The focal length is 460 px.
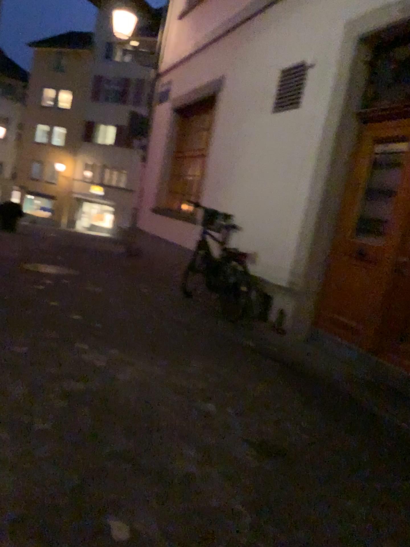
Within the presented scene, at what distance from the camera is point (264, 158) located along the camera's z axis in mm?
4945

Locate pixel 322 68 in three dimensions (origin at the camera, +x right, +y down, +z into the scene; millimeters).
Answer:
(1103, -1858, 4270)

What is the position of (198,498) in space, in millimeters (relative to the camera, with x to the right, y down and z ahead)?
(-23, 950, 1888)

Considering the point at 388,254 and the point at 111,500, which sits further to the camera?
the point at 388,254

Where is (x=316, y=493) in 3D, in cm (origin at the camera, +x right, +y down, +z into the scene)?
(50, 102, 207)

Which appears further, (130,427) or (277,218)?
(277,218)

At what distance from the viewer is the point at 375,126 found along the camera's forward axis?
4.05 metres

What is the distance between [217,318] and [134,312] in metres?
0.89

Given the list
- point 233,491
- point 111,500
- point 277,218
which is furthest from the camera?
point 277,218

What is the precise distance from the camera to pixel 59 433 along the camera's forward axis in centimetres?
219

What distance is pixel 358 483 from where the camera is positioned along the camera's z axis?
222cm

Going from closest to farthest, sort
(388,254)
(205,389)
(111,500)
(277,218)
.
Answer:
1. (111,500)
2. (205,389)
3. (388,254)
4. (277,218)

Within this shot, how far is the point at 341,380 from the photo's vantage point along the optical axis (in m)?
3.56

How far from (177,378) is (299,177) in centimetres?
230

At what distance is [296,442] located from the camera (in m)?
2.50

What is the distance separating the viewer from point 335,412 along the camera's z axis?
3008mm

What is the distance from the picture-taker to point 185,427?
2.47 meters

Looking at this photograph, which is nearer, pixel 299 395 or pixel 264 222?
pixel 299 395

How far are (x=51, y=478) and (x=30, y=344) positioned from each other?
1.52 metres

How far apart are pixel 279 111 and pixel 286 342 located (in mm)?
2373

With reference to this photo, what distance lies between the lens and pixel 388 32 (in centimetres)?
388

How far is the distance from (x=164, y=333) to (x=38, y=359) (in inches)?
51.5

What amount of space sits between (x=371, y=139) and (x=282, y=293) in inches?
63.8
